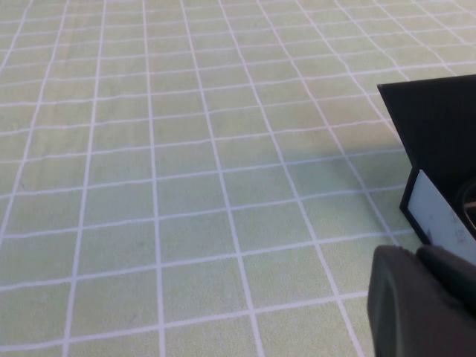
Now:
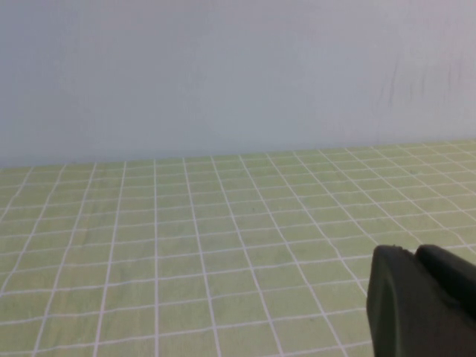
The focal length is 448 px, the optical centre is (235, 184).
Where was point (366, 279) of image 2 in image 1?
[376, 93]
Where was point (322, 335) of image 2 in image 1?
[326, 146]
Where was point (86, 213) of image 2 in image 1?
[68, 27]
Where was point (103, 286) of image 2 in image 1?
[91, 100]
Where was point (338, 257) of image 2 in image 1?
[347, 72]
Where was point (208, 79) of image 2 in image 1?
out of view
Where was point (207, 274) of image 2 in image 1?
[204, 90]
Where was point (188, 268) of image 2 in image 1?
[183, 84]
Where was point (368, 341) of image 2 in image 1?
[374, 151]
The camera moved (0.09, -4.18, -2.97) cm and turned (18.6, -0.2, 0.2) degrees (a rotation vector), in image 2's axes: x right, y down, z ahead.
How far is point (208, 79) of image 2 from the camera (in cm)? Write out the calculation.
Same point in image 1: out of view, so can't triangulate
Estimated depth ~ 73.0 cm
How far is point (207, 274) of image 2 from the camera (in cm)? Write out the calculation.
Same point in image 1: (204, 90)
Lens distortion: small
Corrected for the turn = (204, 90) rotated by (-18.6, 0.2, -0.2) degrees = (206, 237)
Disparity in y = 237 - 274 = -37 px
Pixels from centre = 237 - 184 = 53 px
Depth = (focal length * move down - pixels from centre * move ahead) / disparity = (448 * (-4.18) - 53 * (-2.97)) / (-37) = (-1872.64 - (-157.41)) / (-37) = -1715.23 / (-37) = 46.4 cm
